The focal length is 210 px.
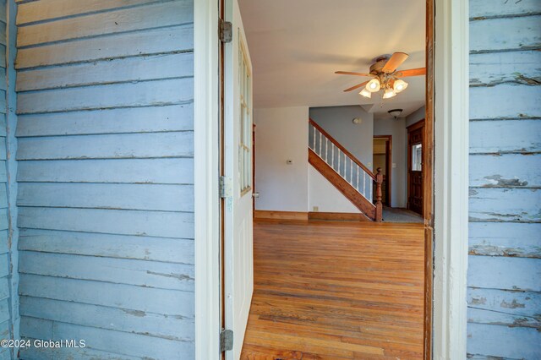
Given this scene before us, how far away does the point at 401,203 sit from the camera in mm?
6078

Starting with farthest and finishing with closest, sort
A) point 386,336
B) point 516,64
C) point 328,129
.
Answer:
point 328,129 → point 386,336 → point 516,64

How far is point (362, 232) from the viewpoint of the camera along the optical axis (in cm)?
376

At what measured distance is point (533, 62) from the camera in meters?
0.79

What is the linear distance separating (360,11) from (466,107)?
1.66 m

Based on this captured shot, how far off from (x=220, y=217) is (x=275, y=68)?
2.61 m

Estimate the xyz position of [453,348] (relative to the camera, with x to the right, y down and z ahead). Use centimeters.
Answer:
(73, 67, 83)

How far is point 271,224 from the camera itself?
4.35 metres

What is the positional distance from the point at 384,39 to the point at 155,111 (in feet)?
8.21

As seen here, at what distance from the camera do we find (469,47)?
0.80m

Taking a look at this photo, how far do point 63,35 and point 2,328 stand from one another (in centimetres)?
161

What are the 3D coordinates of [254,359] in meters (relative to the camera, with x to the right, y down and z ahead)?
(-0.09, 1.08, 1.26)

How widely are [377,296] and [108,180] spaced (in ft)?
7.31

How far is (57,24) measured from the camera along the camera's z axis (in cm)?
110

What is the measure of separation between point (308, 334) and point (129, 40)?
6.72ft

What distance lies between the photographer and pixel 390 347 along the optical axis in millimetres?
1340

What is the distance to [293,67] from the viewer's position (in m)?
2.91

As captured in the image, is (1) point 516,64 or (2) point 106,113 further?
(2) point 106,113

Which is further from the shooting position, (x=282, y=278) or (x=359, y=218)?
(x=359, y=218)

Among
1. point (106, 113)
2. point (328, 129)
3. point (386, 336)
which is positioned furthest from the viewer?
point (328, 129)

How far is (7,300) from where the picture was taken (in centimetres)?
115

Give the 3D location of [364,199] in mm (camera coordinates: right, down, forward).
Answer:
(2102, 443, 4660)

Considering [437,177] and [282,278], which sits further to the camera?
[282,278]
